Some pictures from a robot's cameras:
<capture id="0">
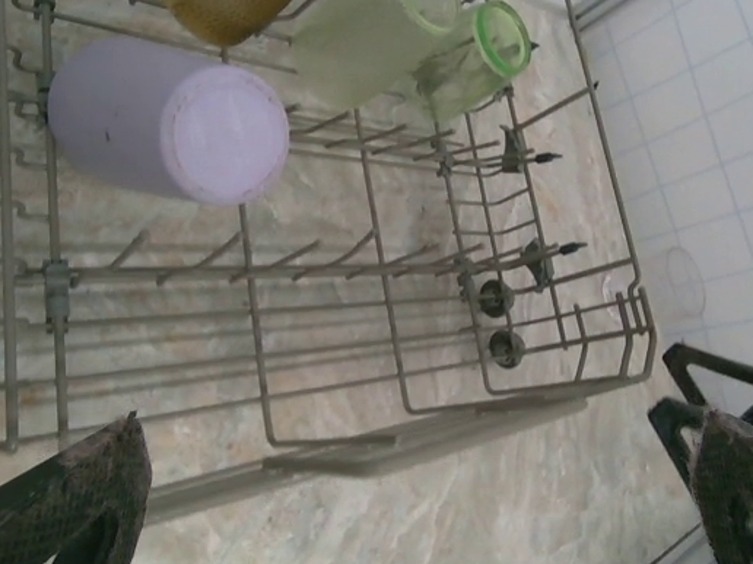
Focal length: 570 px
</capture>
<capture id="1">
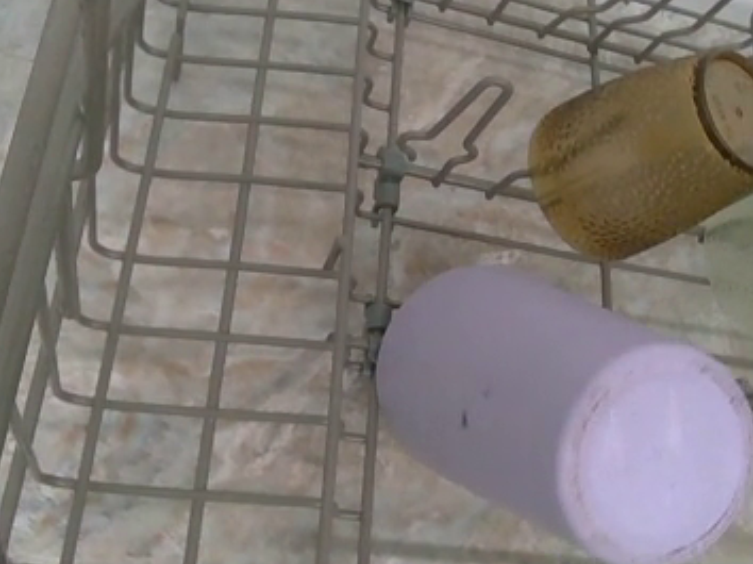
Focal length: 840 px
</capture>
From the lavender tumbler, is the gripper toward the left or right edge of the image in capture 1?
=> left
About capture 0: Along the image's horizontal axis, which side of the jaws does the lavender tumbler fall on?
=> left
